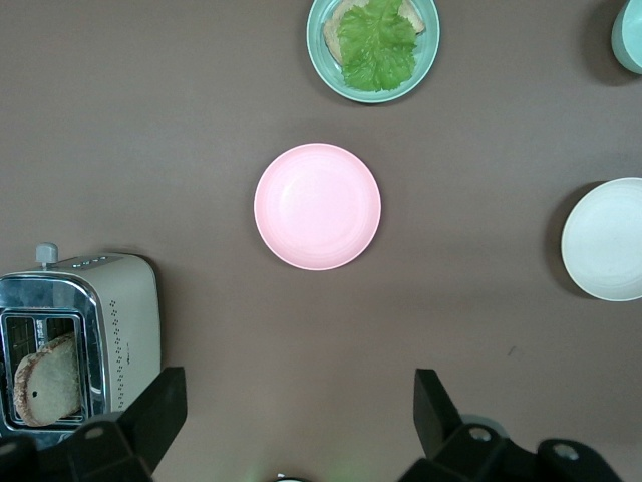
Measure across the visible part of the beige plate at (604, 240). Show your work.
True size ≈ 18.1 cm
Edge pixels: (601, 184), (601, 298)
Apparent size = 298 − 184 = 114 px
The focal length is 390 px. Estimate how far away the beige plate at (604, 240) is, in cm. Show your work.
Depth = focal length × true size / apparent size = 390 × 18.1 / 114 = 61.9 cm
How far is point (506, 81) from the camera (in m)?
0.61
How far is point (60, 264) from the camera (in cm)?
54.7
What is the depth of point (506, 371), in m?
0.67
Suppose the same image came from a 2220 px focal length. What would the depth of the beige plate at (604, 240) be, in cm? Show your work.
Depth = focal length × true size / apparent size = 2220 × 18.1 / 114 = 352.5 cm
